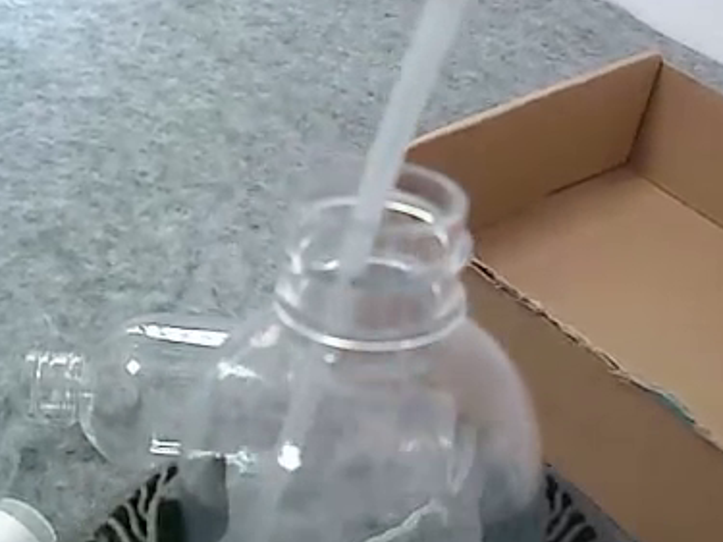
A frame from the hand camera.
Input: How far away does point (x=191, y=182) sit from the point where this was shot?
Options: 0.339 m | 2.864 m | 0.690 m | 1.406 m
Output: 0.339 m
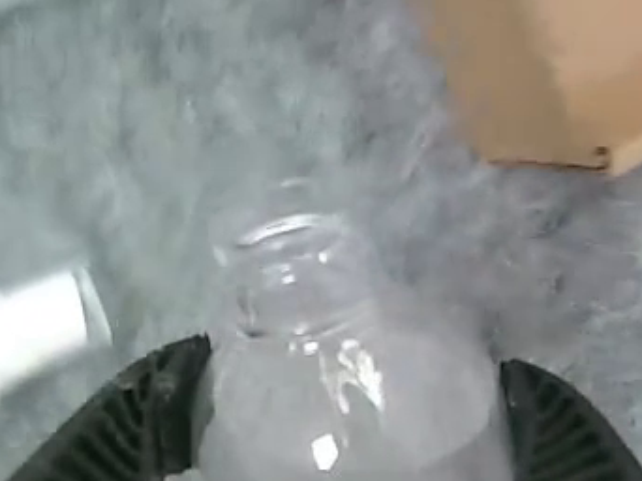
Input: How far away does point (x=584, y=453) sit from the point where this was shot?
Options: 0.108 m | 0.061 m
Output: 0.108 m
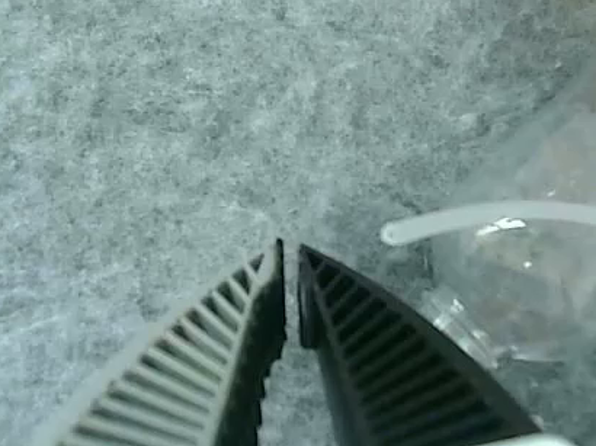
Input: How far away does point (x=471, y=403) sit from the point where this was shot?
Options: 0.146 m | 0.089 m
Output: 0.089 m
